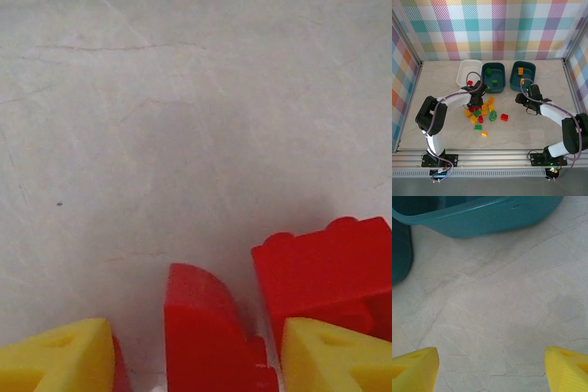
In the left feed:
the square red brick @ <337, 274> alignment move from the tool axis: 3.0 cm to the right / 1.3 cm up
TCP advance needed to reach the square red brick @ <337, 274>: 0.6 cm
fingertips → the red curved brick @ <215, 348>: 0.4 cm
